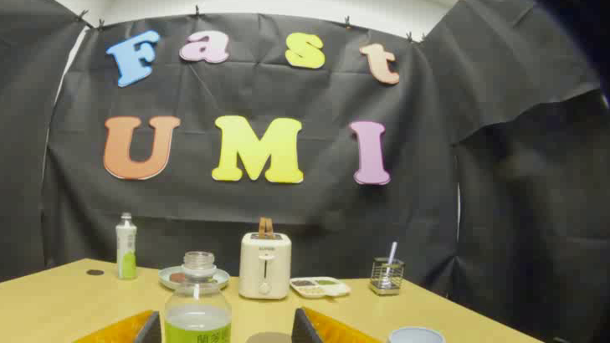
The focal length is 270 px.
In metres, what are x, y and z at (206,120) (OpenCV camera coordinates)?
(-0.372, -0.236, 0.990)

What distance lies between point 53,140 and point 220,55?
0.812 m

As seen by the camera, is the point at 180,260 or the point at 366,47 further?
the point at 366,47

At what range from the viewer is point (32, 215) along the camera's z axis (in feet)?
1.858

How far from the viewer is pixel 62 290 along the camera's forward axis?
350 mm

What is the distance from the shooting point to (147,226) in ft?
2.630

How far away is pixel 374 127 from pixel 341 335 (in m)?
1.102

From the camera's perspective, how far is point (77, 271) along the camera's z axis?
0.503m

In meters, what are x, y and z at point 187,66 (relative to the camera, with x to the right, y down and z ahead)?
(-0.471, -0.548, 1.015)

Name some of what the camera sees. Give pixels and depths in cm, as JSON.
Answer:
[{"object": "uncapped bottle", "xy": [197, 336], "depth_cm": 15.2}, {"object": "bench", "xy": [24, 315], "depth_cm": 18.7}]

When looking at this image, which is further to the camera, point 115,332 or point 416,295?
point 416,295

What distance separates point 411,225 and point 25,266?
152.1cm

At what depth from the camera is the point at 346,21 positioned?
125.7cm

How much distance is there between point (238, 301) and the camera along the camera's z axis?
0.535 metres

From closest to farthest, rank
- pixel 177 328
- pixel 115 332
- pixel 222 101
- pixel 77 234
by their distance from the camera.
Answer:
1. pixel 115 332
2. pixel 177 328
3. pixel 77 234
4. pixel 222 101

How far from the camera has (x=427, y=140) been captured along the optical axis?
45.16 inches

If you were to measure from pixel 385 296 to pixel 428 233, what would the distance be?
547mm

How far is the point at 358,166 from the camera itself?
3.521 ft
